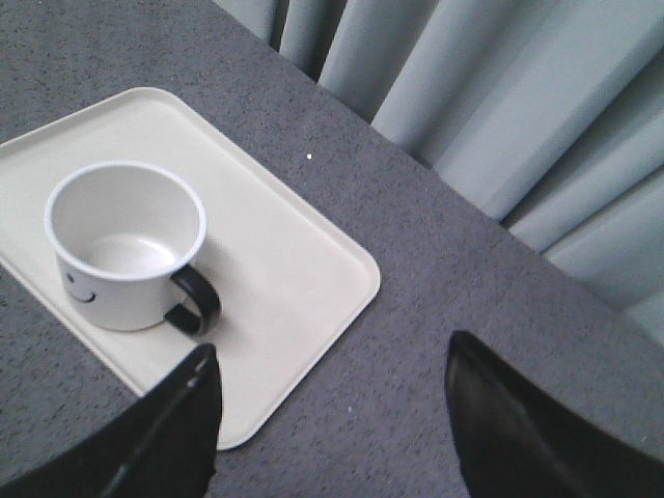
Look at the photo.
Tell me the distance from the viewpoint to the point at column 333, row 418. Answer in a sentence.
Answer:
I'd say 14.9 inches.
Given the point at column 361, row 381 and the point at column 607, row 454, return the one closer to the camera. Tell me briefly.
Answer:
Closer: the point at column 607, row 454
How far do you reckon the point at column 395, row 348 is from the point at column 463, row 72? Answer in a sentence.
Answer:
They're about 10.9 inches apart.
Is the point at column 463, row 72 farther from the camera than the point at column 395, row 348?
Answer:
Yes.
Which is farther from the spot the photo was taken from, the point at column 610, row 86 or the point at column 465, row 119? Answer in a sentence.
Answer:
The point at column 465, row 119 is more distant.
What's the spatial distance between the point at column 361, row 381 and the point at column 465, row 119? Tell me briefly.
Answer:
About 11.4 inches, straight-line.
